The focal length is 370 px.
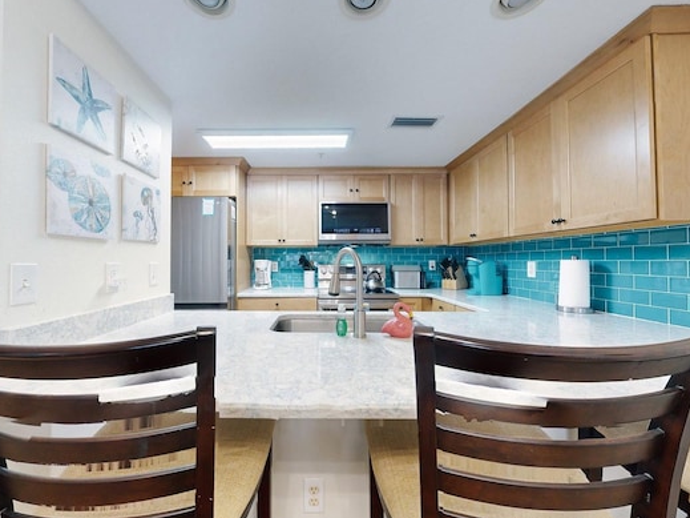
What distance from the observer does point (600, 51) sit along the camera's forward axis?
158 cm

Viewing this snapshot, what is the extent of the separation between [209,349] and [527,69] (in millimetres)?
1966

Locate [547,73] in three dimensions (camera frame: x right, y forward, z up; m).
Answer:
(1.03, 1.81, 0.93)

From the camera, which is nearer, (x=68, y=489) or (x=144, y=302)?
(x=68, y=489)

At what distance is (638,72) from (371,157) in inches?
85.8

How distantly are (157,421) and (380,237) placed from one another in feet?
9.28

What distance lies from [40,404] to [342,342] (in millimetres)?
875

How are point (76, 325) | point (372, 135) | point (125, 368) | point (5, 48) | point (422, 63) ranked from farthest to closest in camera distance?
point (372, 135) > point (422, 63) > point (76, 325) > point (5, 48) > point (125, 368)

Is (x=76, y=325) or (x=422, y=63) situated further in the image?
(x=422, y=63)

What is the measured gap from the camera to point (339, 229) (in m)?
3.70

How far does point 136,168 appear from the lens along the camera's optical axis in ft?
5.89

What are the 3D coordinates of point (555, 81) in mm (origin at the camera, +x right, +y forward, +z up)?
(1111, 1886, 932)

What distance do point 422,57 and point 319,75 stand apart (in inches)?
20.3

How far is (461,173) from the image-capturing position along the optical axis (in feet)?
11.1

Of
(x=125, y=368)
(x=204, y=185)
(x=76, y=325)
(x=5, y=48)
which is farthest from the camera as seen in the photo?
(x=204, y=185)

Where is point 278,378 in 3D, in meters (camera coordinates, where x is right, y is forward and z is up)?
(-0.16, 0.91, -0.30)

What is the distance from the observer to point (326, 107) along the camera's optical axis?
224 centimetres

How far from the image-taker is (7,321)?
1094mm

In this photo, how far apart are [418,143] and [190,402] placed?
2.79m

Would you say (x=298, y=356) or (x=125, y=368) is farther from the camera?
(x=298, y=356)

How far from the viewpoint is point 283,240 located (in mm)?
3803

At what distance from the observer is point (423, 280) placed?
3.99 meters

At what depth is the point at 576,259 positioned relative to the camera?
216 cm
